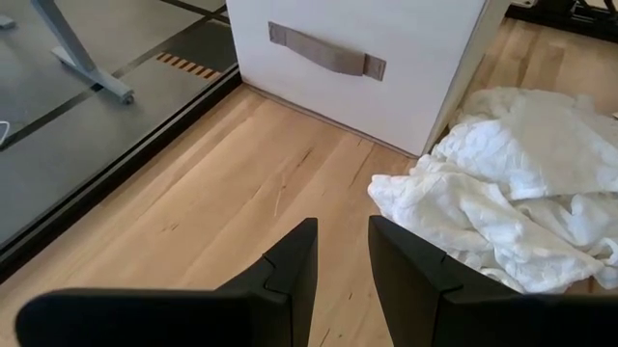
> Give me the width of the grey strap handle, please.
Roughly 2.6cm
